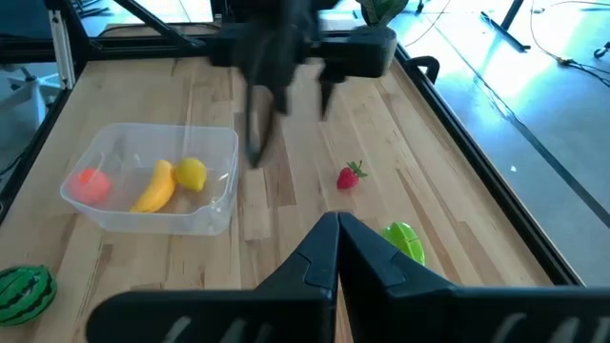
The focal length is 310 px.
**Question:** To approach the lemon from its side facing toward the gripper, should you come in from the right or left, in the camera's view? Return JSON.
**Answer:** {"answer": "right"}

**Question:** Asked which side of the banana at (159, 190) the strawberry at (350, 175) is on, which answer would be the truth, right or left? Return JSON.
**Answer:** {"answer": "right"}

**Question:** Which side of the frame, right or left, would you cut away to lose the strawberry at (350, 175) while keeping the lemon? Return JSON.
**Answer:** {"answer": "right"}

